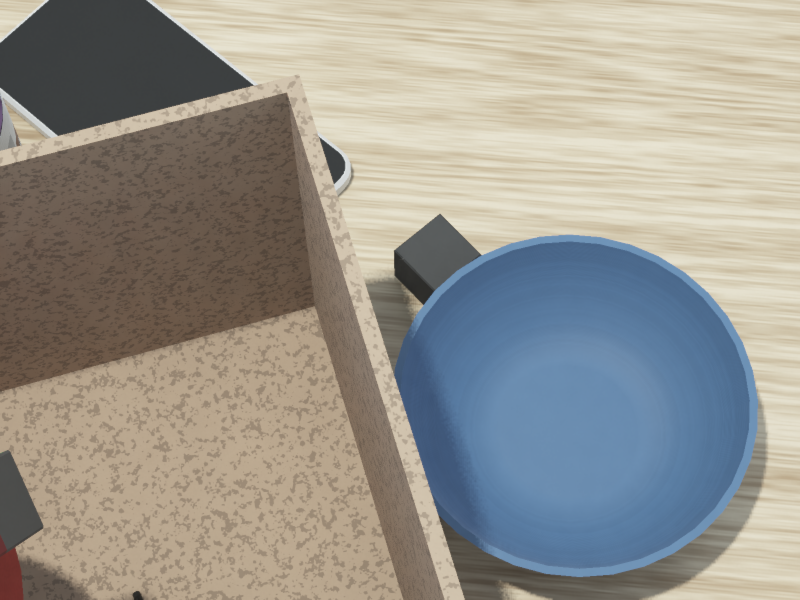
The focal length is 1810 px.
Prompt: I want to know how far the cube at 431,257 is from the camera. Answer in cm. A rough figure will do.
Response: 71

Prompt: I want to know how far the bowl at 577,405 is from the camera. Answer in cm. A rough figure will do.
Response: 71

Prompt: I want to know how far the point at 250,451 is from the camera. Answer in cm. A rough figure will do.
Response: 70

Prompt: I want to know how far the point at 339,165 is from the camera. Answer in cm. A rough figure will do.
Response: 75

